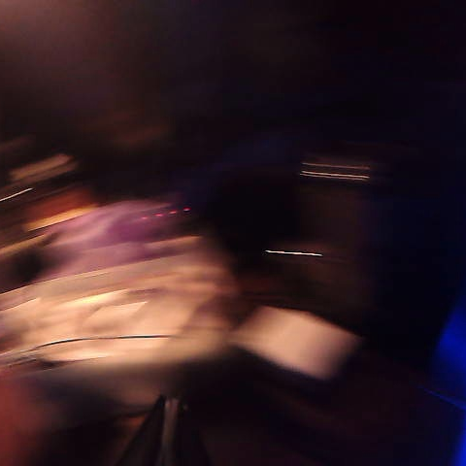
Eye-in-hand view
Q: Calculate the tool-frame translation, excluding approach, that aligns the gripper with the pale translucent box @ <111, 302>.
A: left by 0.115 meters and down by 0.254 meters
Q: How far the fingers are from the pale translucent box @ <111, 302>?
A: 0.430 meters
